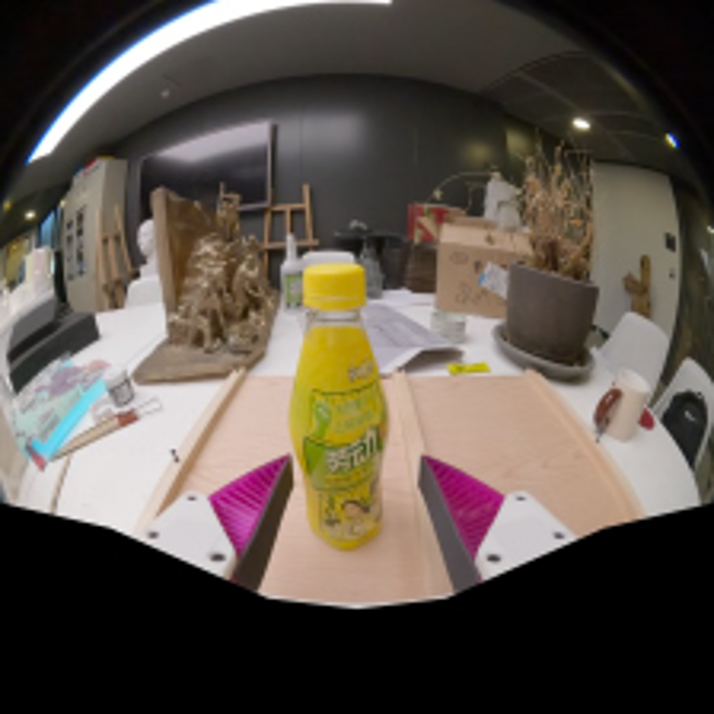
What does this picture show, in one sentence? It shows a gripper's two fingers on either side of a yellow bottle in a cluttered room that looks like an art studio.
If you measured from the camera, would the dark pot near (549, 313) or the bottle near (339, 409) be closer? the bottle
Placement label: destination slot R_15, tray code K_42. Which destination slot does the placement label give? The label gives destination slot R_15.
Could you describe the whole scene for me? A gripper with two magenta-lined fingers faces a yellow drink bottle standing on a light wooden board. The board sits on a white table that also holds a brown sculpture, a cardboard box and a potted plant with dry stems. Behind the table are a dark wall, a large screen and wooden easels.
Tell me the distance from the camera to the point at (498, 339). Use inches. 21.3 inches
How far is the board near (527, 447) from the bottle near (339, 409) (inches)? 11.9 inches
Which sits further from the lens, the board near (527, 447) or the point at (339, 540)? the board near (527, 447)
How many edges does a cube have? A cube has twelve edges.
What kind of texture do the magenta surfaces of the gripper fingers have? Parallel ridges
